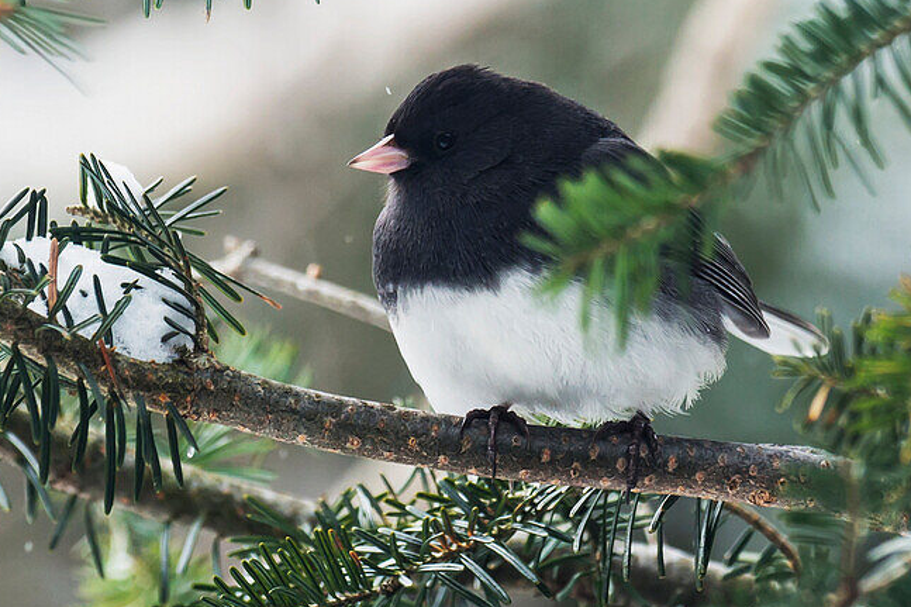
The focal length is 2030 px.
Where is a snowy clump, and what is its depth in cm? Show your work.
Location: (102, 295)
Edges: (2, 247), (192, 338)
Size in pixels = √((192 − 2)² + (338 − 247)²) = 211 px
True size ≈ 5.1 cm
Depth = focal length × true size / size in pixels = 2030 × 5.1 / 211 = 49.1 cm
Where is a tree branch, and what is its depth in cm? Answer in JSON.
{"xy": [314, 406], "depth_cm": 49.2}
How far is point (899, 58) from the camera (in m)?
0.375
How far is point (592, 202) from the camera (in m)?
0.363
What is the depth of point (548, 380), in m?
0.636
